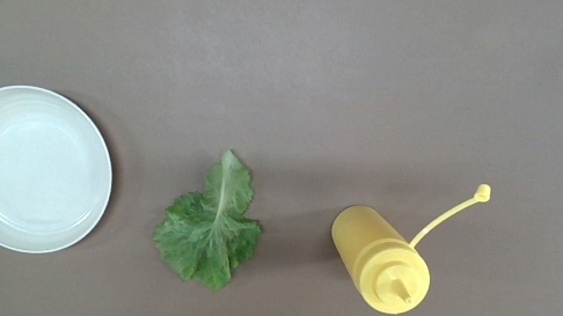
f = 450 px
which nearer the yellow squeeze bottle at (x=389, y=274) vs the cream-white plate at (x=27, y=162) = The yellow squeeze bottle.
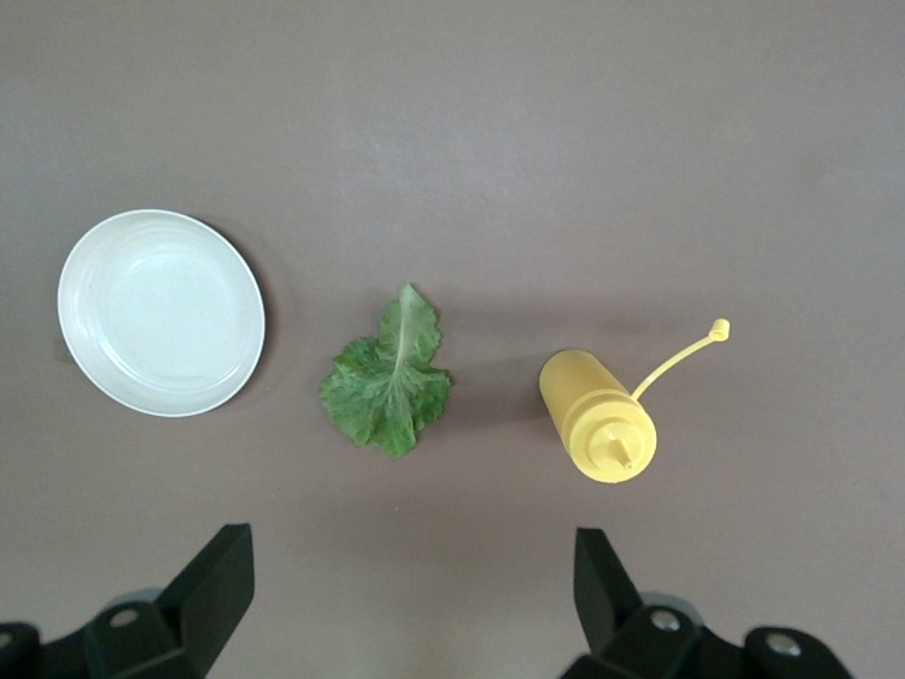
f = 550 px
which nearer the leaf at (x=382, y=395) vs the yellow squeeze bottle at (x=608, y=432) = The yellow squeeze bottle.
